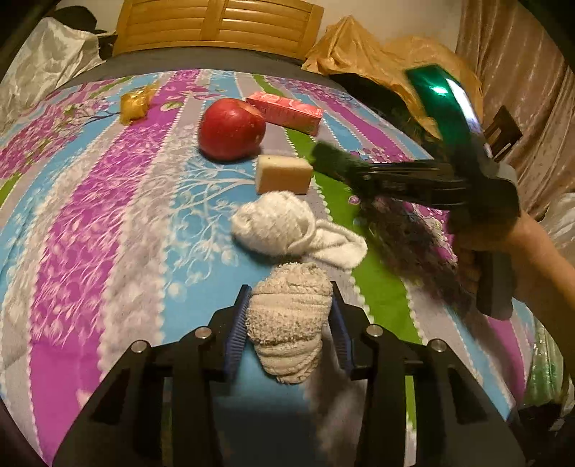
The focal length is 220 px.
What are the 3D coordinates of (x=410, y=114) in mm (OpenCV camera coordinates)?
(710, -725, 1008)

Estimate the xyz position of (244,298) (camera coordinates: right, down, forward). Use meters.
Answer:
(-0.022, 0.030, 0.104)

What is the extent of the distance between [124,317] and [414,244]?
261 millimetres

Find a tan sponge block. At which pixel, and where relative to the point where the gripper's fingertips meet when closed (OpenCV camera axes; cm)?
[283, 174], offset (-0.5, -9.0, 6.0)

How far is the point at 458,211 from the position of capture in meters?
0.131

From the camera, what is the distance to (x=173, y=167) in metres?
0.189

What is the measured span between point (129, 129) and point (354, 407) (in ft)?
1.264

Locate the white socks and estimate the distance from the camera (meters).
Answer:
[287,226], 0.133 meters

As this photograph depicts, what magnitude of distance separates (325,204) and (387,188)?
0.203 feet

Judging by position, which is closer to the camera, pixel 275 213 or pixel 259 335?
pixel 259 335

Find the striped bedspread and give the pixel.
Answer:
(90, 215)

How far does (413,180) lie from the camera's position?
0.146m

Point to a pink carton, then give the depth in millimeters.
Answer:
(287, 113), 319 millimeters

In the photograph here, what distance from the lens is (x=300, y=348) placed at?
0.091m

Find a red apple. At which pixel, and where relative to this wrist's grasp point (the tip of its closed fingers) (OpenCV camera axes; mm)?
(231,129), offset (-58, -142, 66)

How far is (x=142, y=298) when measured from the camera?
10.6 centimetres

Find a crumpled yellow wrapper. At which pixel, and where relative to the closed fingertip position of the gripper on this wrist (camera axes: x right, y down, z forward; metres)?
(134, 104), offset (-0.233, -0.234, 0.093)

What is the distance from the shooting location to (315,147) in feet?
0.853

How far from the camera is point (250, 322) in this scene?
0.313ft

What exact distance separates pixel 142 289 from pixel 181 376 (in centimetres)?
8.3

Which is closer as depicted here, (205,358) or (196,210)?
(205,358)

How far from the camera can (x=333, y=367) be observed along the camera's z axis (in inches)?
4.50

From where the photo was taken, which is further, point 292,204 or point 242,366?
point 292,204
